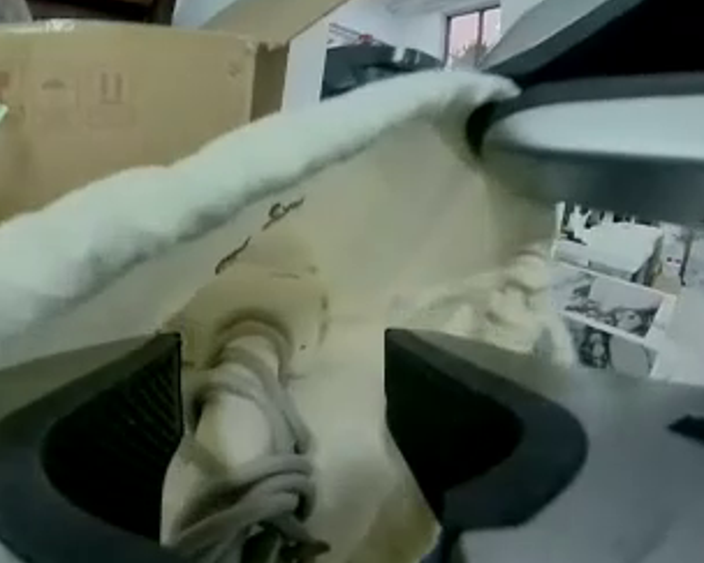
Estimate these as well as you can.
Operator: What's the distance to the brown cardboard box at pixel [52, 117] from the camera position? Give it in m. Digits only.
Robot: 0.251
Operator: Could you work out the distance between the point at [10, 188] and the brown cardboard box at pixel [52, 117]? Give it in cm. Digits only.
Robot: 9.8
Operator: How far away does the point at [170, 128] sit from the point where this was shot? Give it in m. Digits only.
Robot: 0.330
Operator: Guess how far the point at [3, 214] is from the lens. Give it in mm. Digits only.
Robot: 275
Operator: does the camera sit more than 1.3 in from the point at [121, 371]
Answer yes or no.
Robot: yes
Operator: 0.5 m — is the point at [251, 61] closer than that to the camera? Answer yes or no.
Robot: yes
